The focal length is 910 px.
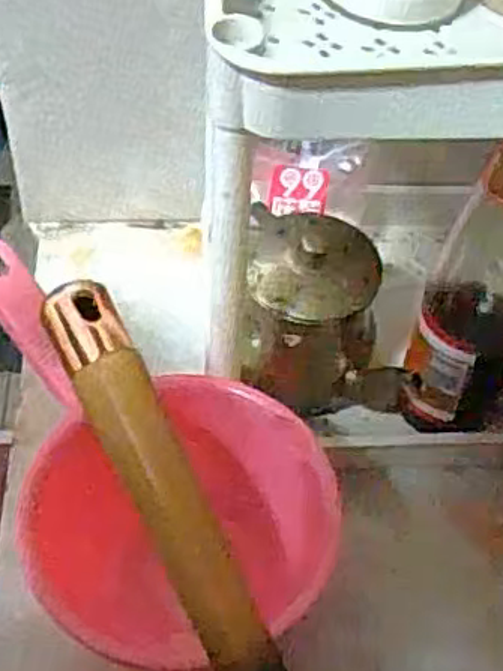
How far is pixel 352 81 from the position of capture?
333 mm

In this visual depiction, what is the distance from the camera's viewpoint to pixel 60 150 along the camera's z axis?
2.126 ft

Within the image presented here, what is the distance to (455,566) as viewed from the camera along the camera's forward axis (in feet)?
1.789

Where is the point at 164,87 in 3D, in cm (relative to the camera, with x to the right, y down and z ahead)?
(-5.8, -16.6, 60.7)

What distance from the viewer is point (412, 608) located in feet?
1.773

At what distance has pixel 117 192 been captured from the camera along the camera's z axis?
0.673m

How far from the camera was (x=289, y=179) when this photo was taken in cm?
64.4

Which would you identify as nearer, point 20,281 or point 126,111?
point 20,281

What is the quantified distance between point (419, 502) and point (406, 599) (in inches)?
2.30

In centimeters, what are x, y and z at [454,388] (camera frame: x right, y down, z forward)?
(12.3, 3.2, 54.5)

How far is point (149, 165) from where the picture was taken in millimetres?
656

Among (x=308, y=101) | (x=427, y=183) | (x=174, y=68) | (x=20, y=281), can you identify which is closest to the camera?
(x=308, y=101)

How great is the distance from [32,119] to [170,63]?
0.109 m

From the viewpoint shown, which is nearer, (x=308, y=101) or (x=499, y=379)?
(x=308, y=101)

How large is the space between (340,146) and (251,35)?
0.294 meters

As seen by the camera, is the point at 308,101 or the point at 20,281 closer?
the point at 308,101

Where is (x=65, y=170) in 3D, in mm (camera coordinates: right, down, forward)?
(-135, -120, 660)

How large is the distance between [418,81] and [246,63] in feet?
0.210

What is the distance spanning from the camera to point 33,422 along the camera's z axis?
0.589 metres

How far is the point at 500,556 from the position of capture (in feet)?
1.786

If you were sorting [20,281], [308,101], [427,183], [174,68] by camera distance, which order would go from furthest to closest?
1. [427,183]
2. [174,68]
3. [20,281]
4. [308,101]

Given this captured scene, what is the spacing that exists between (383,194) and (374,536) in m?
0.259

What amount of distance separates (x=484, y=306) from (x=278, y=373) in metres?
0.133
